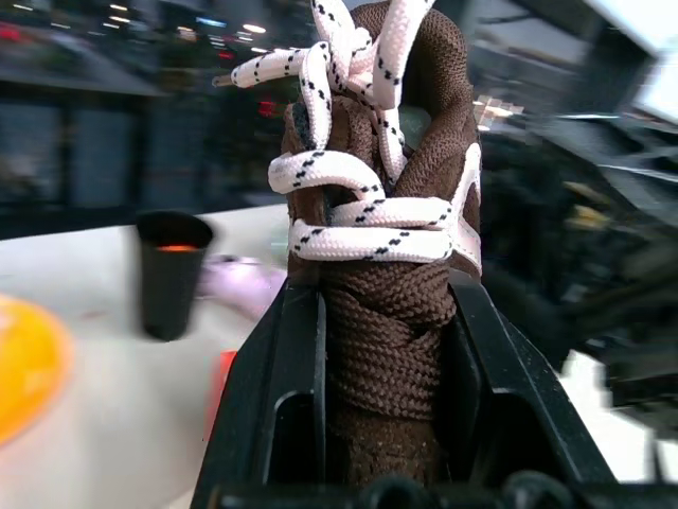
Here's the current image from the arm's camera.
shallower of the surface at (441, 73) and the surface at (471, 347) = The surface at (471, 347)
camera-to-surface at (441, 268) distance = 3 inches
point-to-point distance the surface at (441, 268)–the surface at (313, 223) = 1 inch
